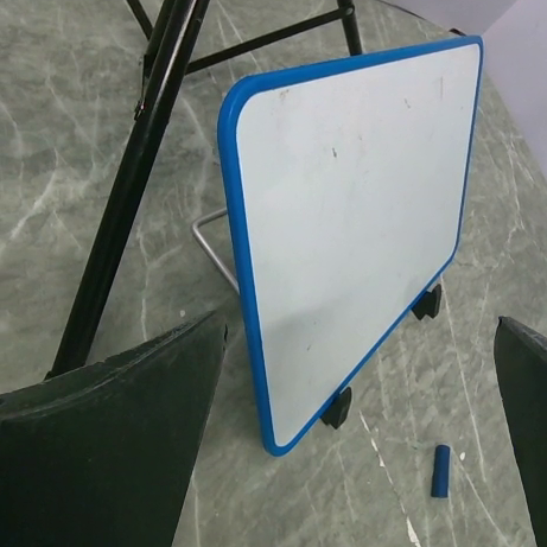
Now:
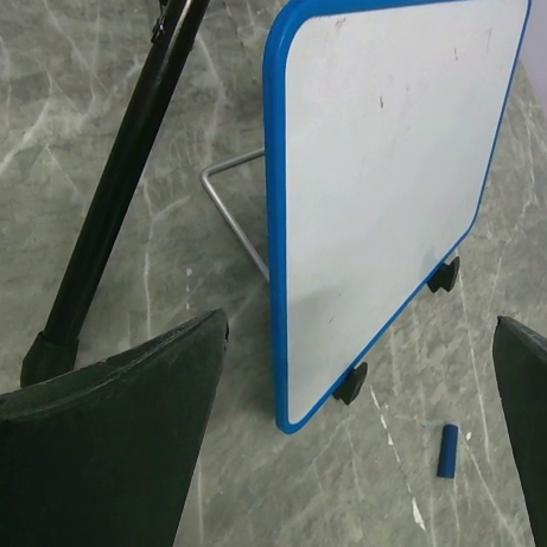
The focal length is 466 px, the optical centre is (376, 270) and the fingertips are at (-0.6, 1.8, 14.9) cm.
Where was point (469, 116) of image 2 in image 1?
[431, 155]
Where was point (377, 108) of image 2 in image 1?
[331, 158]
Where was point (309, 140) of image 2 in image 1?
[266, 192]
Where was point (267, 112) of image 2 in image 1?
[224, 172]
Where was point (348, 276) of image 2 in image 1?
[323, 306]
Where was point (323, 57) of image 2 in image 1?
[271, 123]
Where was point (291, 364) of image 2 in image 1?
[271, 389]
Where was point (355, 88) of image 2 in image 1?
[306, 144]
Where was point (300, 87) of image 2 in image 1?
[252, 149]
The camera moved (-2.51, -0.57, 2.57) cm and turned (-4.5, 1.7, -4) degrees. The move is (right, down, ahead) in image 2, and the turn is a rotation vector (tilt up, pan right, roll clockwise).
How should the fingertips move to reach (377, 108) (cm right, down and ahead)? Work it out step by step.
Same point in image 1: (331, 158)
Lens distortion: small
With the camera's turn undone = (331, 158) rotated by (4.5, -1.7, 4) degrees = (325, 115)
Disparity in x = 325 - 377 = -52 px
Pixels from centre = 325 - 376 = -51 px
Depth = (focal length * move right - pixels from centre * move ahead) / disparity = (466 * (-2.51) - (-51) * 2.57) / (-52) = (-1169.66 - (-131.07)) / (-52) = -1038.59 / (-52) = 20.0 cm
Right of the camera = (x - centre x) * depth / focal length = (377 - 376) * 20.0 / 466 = 0.0 cm
Down from the camera = (y - centre y) * depth / focal length = (108 - 270) * 20.0 / 466 = -7.0 cm
From the fingertips = (right, down, depth) - fingertips = (0.0, -7.0, 20.0) - (-0.6, 1.8, 14.9) = (0.6, -8.8, 5.1) cm
Between the fingers? no
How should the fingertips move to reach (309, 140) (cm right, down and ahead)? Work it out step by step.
Same point in image 1: (266, 192)
Lens distortion: small
With the camera's turn undone = (266, 192) rotated by (4.5, -1.7, 4) degrees = (256, 145)
Disparity in x = 256 - 309 = -53 px
Pixels from centre = 256 - 376 = -120 px
Depth = (focal length * move right - pixels from centre * move ahead) / disparity = (466 * (-2.51) - (-120) * 2.57) / (-53) = (-1169.66 - (-308.4)) / (-53) = -861.26 / (-53) = 16.3 cm
Right of the camera = (x - centre x) * depth / focal length = (309 - 376) * 16.3 / 466 = -2.3 cm
Down from the camera = (y - centre y) * depth / focal length = (140 - 270) * 16.3 / 466 = -4.5 cm
From the fingertips = (right, down, depth) - fingertips = (-2.3, -4.5, 16.3) - (-0.6, 1.8, 14.9) = (-1.7, -6.3, 1.4) cm
Between the fingers? no
